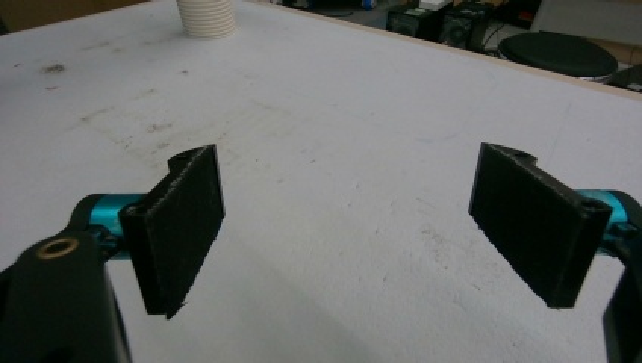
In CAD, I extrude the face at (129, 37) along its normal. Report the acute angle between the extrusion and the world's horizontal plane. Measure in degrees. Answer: 90
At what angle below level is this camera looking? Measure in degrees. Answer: 43
